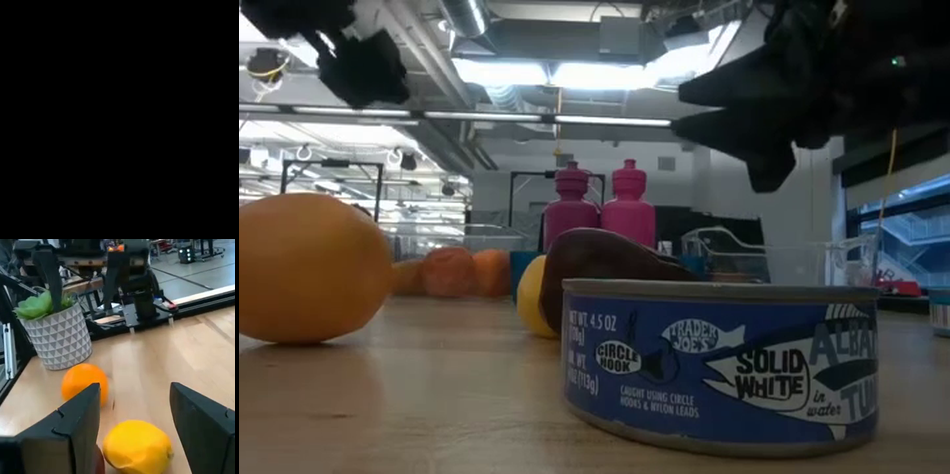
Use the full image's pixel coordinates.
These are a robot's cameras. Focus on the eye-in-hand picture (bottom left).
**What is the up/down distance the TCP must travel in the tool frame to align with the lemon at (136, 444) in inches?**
Down 3.9 inches.

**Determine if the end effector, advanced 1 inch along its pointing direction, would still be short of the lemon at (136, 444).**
Yes.

